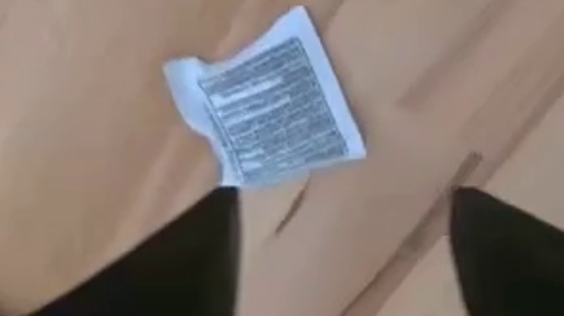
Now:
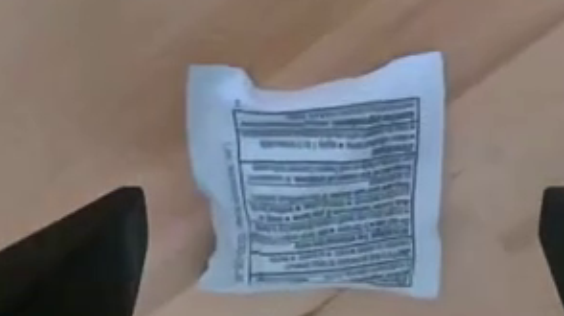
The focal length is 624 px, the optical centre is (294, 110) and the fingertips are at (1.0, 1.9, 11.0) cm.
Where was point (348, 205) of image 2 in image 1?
[284, 115]
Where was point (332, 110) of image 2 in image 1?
[250, 61]
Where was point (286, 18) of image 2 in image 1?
[205, 19]
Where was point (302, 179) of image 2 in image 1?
[250, 108]
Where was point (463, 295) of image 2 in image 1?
[387, 149]
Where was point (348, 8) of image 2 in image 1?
[237, 1]
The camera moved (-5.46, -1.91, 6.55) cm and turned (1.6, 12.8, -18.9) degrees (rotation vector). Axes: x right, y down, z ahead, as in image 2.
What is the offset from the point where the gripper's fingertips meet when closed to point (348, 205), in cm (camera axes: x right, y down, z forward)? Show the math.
In image 1: (284, 115)
Lens distortion: small
With the camera's turn undone = (284, 115) rotated by (-1.6, -12.8, 18.9) degrees = (140, 106)
Shift in x = 140 - 348 = -208 px
Pixels from centre = 140 - 294 = -154 px
Depth = (focal length · move right - pixels from centre · move ahead) / shift = (624 · (-5.46) - (-154) · 6.55) / (-208) = (-3407.04 - (-1008.7)) / (-208) = -2398.34 / (-208) = 11.5 cm
Right of the camera = (x - centre x) · depth / focal length = (348 - 294) · 11.5 / 624 = 1.0 cm
Down from the camera = (y - centre y) · depth / focal length = (205 - 110) · 11.5 / 624 = 1.8 cm
From the fingertips = (right, down, depth) - fingertips = (1.0, 1.8, 11.5) - (1.0, 1.9, 11.0) = (0.0, -0.1, 0.5) cm
Between the fingers? maybe
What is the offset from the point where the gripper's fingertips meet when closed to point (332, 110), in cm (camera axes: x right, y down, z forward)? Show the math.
In image 1: (250, 61)
Lens distortion: small
With the camera's turn undone = (250, 61) rotated by (-1.6, -12.8, 18.9) degrees = (125, 41)
Shift in x = 125 - 332 = -207 px
Pixels from centre = 125 - 294 = -169 px
Depth = (focal length · move right - pixels from centre · move ahead) / shift = (624 · (-5.46) - (-169) · 6.55) / (-207) = (-3407.04 - (-1106.95)) / (-207) = -2300.09 / (-207) = 11.1 cm
Right of the camera = (x - centre x) · depth / focal length = (332 - 294) · 11.1 / 624 = 0.7 cm
Down from the camera = (y - centre y) · depth / focal length = (110 - 110) · 11.1 / 624 = 0.0 cm
From the fingertips = (right, down, depth) - fingertips = (0.7, 0.0, 11.1) - (1.0, 1.9, 11.0) = (-0.3, -1.9, 0.1) cm
Between the fingers? maybe
